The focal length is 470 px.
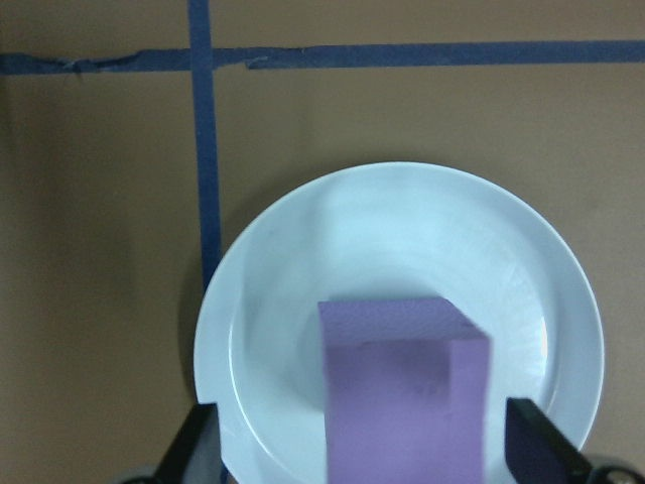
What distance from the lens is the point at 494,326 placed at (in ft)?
0.744

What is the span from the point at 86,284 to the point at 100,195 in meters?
0.046

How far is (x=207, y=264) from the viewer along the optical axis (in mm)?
231

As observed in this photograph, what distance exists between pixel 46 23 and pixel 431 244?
0.692ft

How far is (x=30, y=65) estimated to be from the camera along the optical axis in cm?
22.0

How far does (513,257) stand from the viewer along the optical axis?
0.724 ft

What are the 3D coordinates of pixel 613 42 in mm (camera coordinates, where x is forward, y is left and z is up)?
(211, -131, 91)

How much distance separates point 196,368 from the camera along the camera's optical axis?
0.225 meters

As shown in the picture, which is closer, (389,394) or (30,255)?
(389,394)

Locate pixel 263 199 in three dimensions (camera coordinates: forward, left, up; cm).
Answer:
(22.6, 3.1, 2.0)

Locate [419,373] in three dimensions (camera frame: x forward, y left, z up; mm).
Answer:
(174, -35, -49)

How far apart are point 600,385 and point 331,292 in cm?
13.6

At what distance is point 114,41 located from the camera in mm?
220

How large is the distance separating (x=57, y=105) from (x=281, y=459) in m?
0.207

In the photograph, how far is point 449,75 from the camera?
0.215 metres

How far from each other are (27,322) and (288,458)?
0.497ft

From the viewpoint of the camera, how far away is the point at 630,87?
214mm

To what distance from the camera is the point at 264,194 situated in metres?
0.226

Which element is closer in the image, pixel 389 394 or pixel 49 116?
pixel 389 394

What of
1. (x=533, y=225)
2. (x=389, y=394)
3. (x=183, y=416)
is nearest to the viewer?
(x=389, y=394)

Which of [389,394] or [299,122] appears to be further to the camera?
[299,122]

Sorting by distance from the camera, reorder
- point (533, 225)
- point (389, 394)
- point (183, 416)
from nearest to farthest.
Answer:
1. point (389, 394)
2. point (533, 225)
3. point (183, 416)

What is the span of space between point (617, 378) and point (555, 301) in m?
0.057
